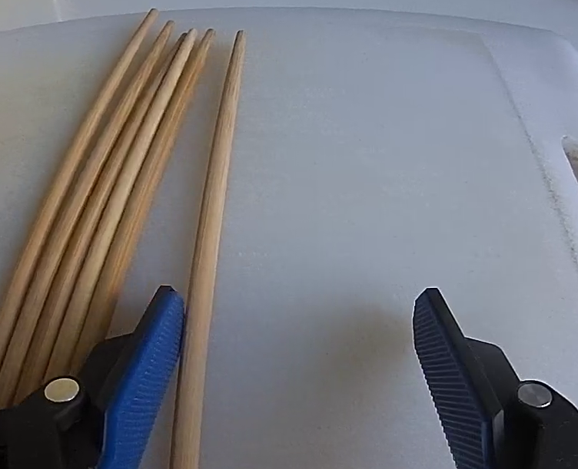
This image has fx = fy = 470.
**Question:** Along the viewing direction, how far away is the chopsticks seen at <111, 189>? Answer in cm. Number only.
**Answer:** 15

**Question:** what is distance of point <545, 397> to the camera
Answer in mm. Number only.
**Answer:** 72

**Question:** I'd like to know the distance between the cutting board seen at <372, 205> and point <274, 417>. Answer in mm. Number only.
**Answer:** 74

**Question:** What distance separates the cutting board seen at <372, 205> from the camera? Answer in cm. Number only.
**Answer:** 15

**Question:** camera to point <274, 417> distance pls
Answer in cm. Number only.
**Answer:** 12

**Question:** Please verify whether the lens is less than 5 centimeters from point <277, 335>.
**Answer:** no

